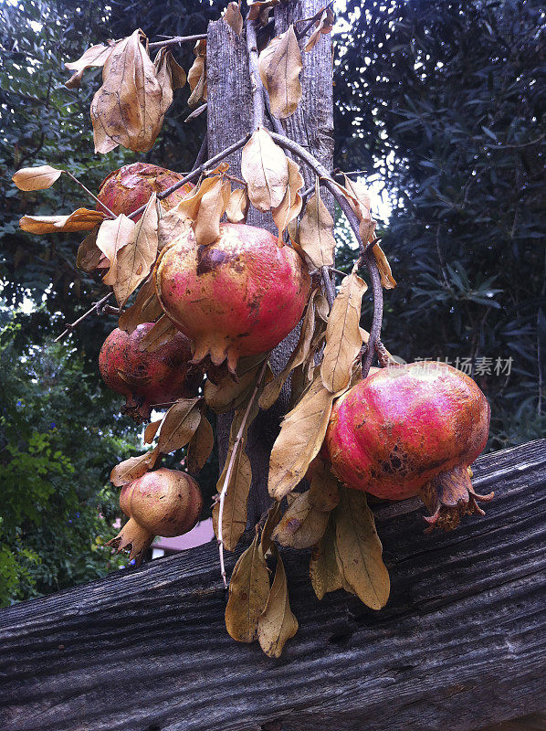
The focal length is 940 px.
Measure the dried brown leaf at pixel (343, 334) to the thin twig at pixel (231, 470), straight line. Measure in inches. Number only.
4.3
Q: distance between the cluster of pomegranates at pixel (249, 322) and the ripe red pomegranate at pixel (413, 438) in inches? Number only.
4.1
Estimate depth: the curled dry leaf at pixel (299, 439). Measure in inches. Number only.
19.0
How far does the pomegranate calyx at pixel (451, 499) lie from the point of view of this shot in inches? Number only.
18.0
Estimate the camera's range to the dried brown leaf at pixel (343, 334). Measure in inches. Number only.
19.5
Checking: how far is the pomegranate calyx at pixel (451, 499) from the curled dry leaf at pixel (299, 439) in inches? Number only.
3.2
